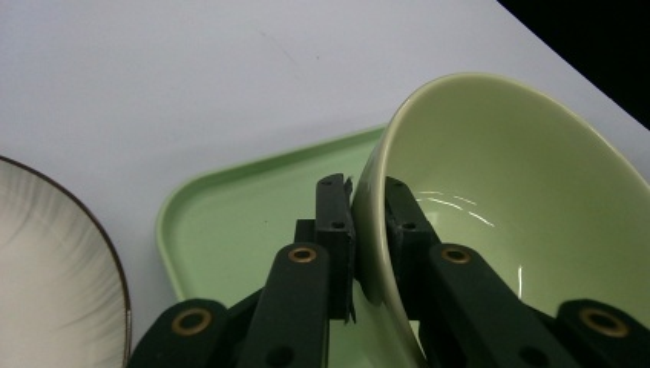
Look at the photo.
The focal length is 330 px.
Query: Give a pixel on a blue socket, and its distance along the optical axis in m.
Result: Not visible
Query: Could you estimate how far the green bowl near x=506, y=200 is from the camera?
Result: 0.145 m
